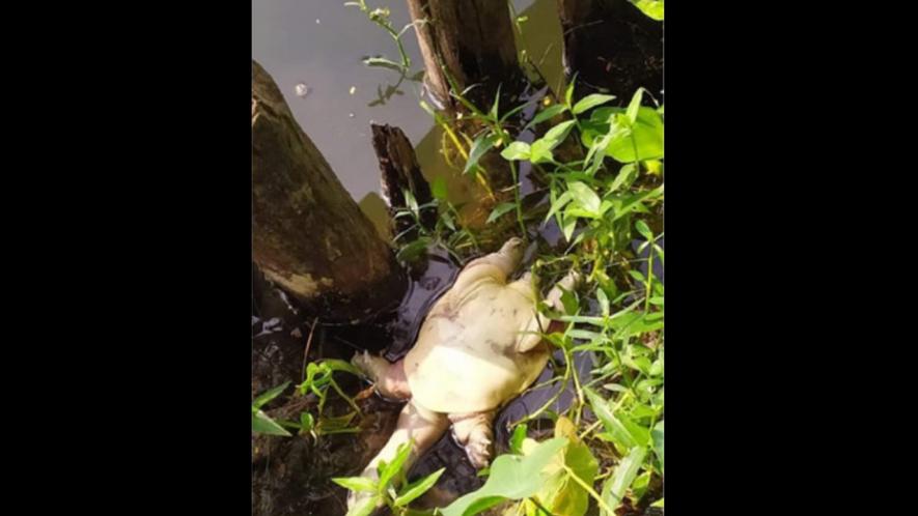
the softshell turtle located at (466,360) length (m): 0.4
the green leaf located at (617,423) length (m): 0.1
